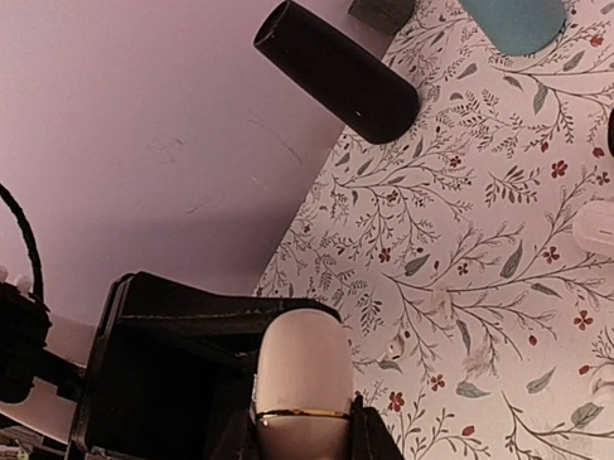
What's the camera depth reading for pixel (569, 251) (m)? Answer in JSON. Answer: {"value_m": 0.291}
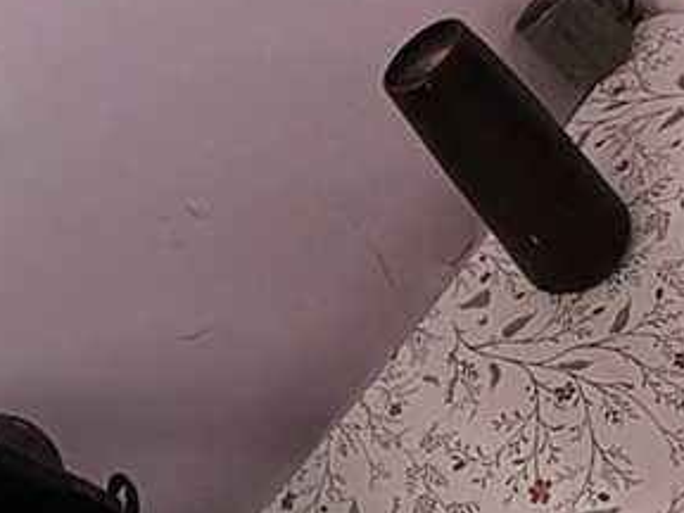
What's the camera depth reading for the grey mug at (580, 20) (m)? Answer in JSON. Answer: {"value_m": 0.736}
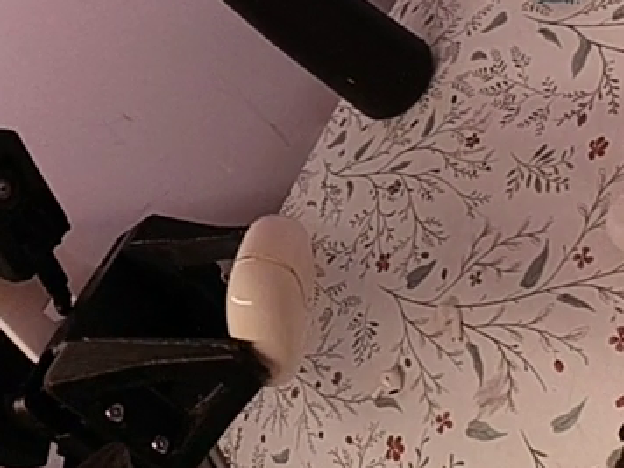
What's the camera depth reading for pixel (158, 269) (m)? Answer in JSON. Answer: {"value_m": 0.237}
